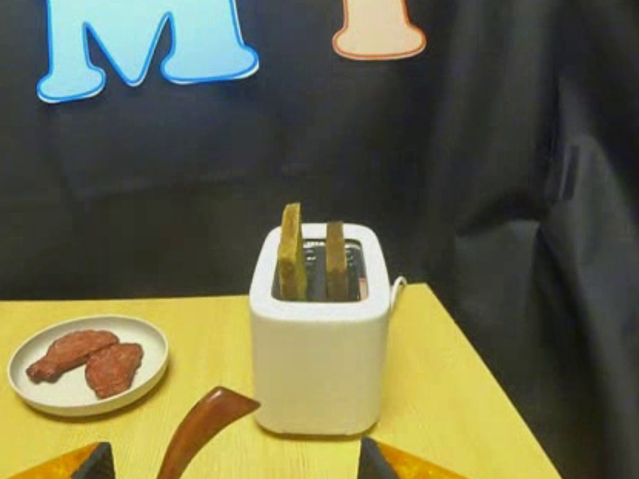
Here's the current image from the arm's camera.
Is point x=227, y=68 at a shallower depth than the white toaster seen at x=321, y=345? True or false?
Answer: False
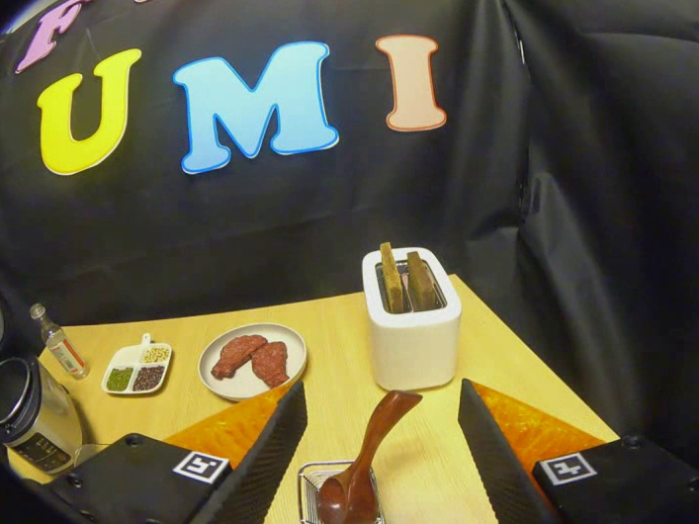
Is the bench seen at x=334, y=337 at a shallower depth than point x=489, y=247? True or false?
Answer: True
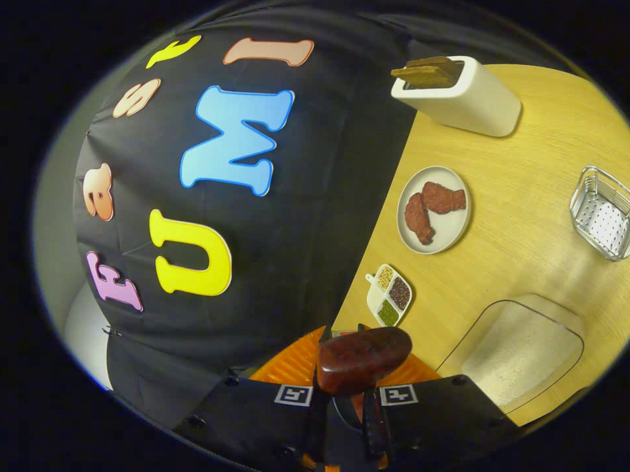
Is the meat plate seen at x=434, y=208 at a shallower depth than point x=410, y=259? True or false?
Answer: True
